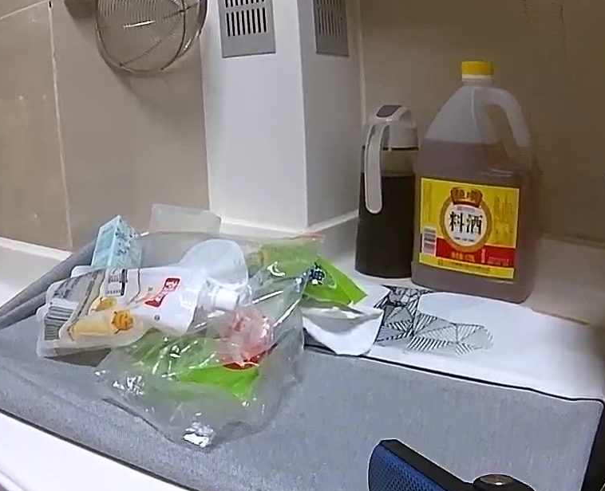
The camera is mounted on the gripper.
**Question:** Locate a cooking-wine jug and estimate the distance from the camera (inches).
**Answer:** <473, 191>, 23 in

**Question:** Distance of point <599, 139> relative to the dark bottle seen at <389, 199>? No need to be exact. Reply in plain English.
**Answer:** Estimated: 10 in.

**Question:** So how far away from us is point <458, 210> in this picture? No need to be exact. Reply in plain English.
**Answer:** About 23 in.

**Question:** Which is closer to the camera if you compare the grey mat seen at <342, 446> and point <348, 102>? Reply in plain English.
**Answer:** I'd say the grey mat seen at <342, 446>.

